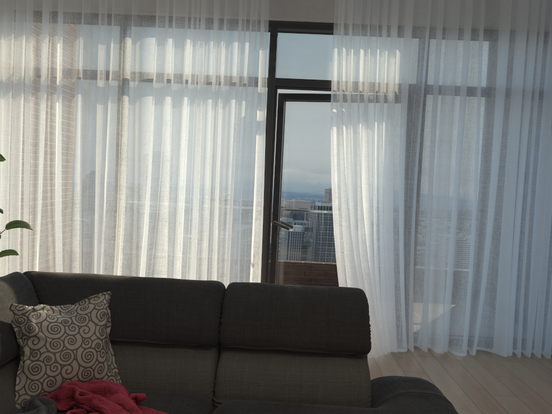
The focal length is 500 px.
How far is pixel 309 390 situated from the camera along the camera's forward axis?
2.02 metres

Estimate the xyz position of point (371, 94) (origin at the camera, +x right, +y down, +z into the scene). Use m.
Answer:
(0.70, -0.82, 3.64)

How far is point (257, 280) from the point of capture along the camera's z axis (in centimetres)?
374

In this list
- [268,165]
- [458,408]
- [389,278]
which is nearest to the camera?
[458,408]

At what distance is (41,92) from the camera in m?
3.69

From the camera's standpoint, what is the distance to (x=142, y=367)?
6.74 feet

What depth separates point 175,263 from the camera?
12.3 ft

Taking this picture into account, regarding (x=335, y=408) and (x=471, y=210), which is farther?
(x=471, y=210)

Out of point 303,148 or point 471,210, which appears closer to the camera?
point 471,210

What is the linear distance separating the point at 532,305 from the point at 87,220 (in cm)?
344

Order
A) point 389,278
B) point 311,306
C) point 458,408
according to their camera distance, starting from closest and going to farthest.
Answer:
point 311,306 < point 458,408 < point 389,278

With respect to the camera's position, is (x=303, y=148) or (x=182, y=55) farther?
(x=303, y=148)

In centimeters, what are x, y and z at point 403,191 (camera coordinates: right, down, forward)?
(94, -12, 367)

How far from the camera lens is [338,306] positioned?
2174 millimetres

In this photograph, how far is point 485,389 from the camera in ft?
10.3

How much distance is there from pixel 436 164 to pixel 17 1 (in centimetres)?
336

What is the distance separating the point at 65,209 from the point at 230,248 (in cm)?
130

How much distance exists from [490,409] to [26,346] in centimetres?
246

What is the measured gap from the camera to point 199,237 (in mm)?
3833

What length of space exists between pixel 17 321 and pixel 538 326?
353 centimetres

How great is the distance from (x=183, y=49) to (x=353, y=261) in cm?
199

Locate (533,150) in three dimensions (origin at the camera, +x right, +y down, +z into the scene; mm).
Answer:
(1901, -413, 3673)

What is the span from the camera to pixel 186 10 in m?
3.68
